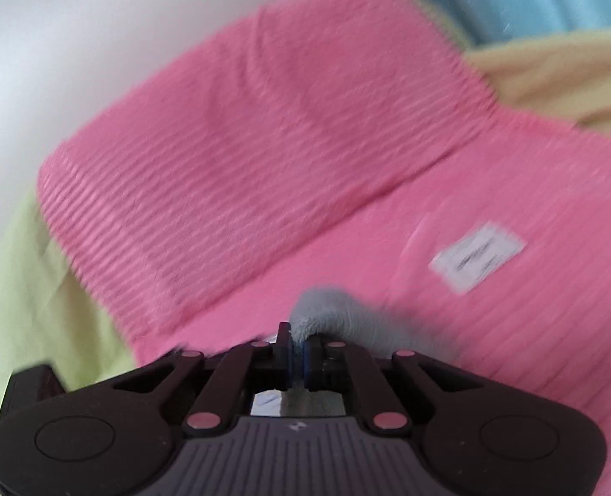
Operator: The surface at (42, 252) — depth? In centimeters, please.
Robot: 53.4 centimeters
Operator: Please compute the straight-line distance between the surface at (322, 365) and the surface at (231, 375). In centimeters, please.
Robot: 3.1 centimeters
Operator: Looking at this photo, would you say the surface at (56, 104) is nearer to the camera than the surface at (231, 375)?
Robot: nope
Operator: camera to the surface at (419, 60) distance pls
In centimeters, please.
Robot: 44.4 centimeters
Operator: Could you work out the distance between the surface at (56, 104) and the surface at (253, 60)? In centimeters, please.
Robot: 41.6 centimeters
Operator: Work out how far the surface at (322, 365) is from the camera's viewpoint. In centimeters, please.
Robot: 9.3 centimeters
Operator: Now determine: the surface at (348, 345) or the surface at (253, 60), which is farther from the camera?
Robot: the surface at (253, 60)
